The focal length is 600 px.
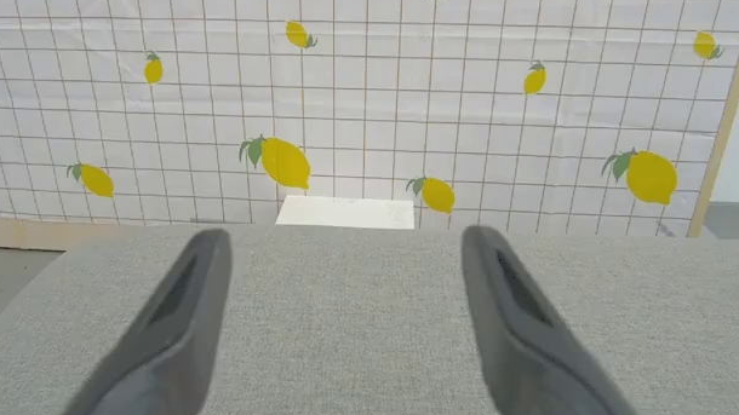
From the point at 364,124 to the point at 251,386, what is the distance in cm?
61.9

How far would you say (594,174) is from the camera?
0.909m

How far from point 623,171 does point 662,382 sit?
646 millimetres

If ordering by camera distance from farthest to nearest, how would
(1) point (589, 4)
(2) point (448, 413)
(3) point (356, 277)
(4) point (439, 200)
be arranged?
(4) point (439, 200) > (1) point (589, 4) > (3) point (356, 277) > (2) point (448, 413)

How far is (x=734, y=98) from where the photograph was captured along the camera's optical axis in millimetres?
850

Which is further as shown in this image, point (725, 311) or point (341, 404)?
point (725, 311)

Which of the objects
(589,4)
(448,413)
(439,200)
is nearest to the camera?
(448,413)

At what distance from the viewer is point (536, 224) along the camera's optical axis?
95.3cm

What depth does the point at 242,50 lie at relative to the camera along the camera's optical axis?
0.840m

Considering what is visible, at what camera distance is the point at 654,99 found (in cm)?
85.3

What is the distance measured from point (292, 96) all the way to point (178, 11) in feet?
0.646

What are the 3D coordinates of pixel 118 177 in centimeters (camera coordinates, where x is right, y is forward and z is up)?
(-40.9, 94.0, 5.0)

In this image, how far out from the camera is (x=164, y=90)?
0.871 metres

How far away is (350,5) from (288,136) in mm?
211

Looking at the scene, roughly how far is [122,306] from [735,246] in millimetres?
427

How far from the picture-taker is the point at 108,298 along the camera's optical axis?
0.381 meters

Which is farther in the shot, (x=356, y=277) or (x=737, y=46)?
(x=737, y=46)

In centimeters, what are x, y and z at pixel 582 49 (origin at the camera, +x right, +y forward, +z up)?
(28.2, 82.6, 21.3)

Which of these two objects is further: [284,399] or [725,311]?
[725,311]

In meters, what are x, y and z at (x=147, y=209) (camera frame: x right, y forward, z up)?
(-0.369, 0.964, -0.003)

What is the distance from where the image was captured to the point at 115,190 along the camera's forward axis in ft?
3.120

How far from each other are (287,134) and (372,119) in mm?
130

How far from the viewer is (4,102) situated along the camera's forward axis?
884 mm
